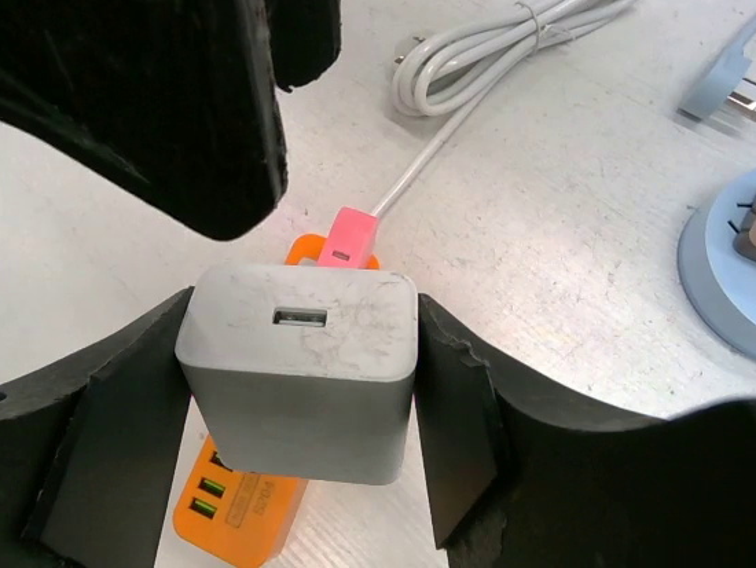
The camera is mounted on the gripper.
<question>Measure the width of the adapter at <297, 355> from the image. Measure in centimeters. Round it.</question>
<answer>5 cm</answer>
<question>Tell me the distance from the viewpoint to the adapter at <297, 355>. Measure in centimeters. Round it.</question>
<answer>12 cm</answer>
<question>how far away is the round pale-blue power strip from the camera in this shot
Measure in centimeters. Round it.</question>
<answer>25 cm</answer>
